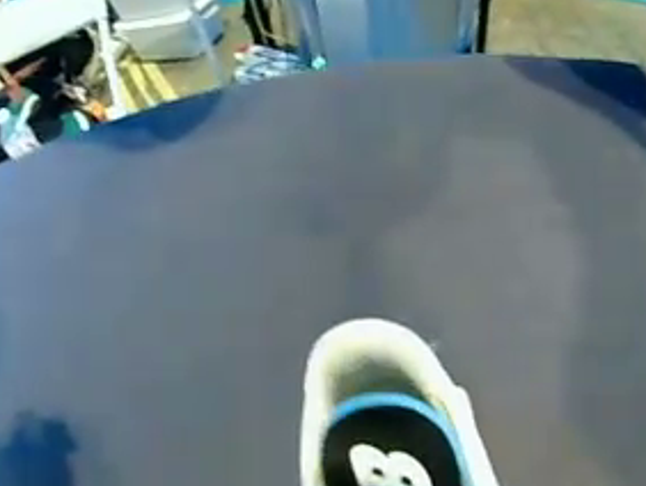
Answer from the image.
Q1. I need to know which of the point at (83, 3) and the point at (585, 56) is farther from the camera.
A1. point at (585, 56)

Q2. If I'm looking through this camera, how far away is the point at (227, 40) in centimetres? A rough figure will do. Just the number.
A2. 199

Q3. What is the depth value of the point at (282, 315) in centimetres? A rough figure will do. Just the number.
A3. 31

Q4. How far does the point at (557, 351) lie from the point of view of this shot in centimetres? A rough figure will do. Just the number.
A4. 27

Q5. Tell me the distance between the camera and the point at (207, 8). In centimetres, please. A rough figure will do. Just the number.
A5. 186

